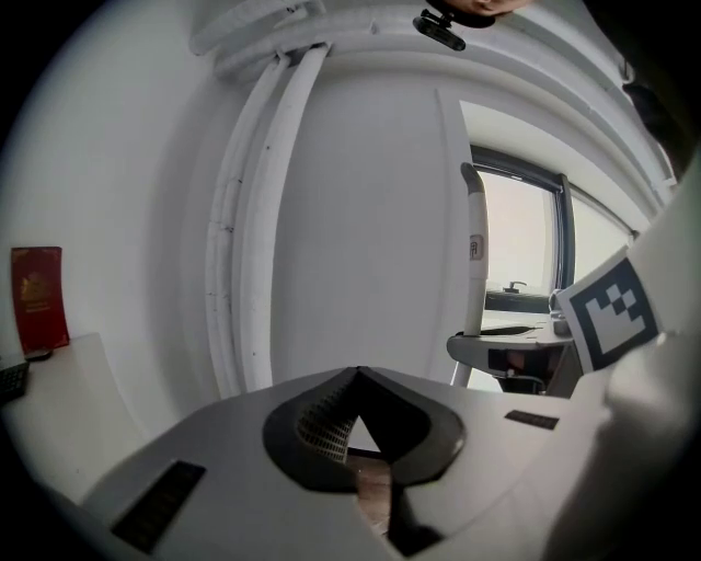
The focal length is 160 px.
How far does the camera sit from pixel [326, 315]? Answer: About 23.7 inches from the camera.
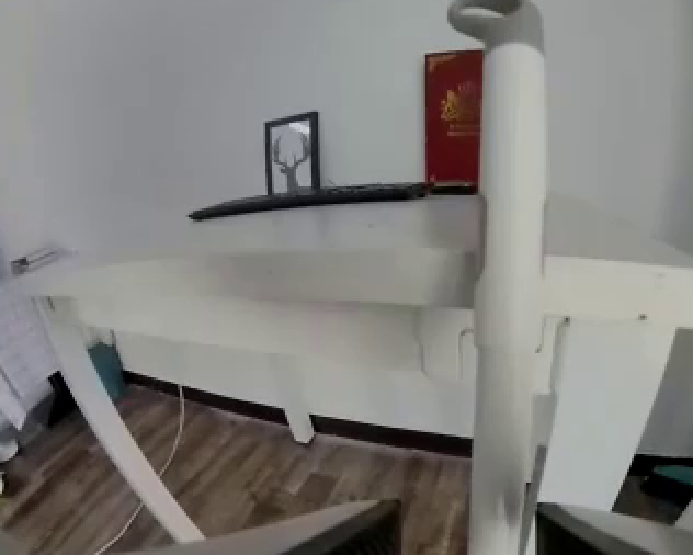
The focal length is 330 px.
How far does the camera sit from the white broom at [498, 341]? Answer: About 3.4 inches from the camera.
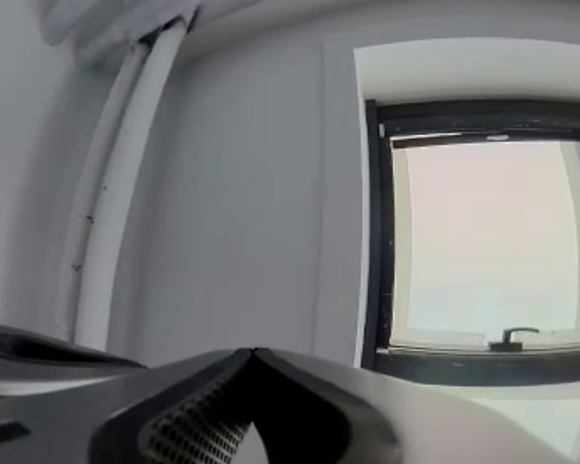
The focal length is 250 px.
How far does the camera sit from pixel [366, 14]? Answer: About 26.3 inches from the camera.
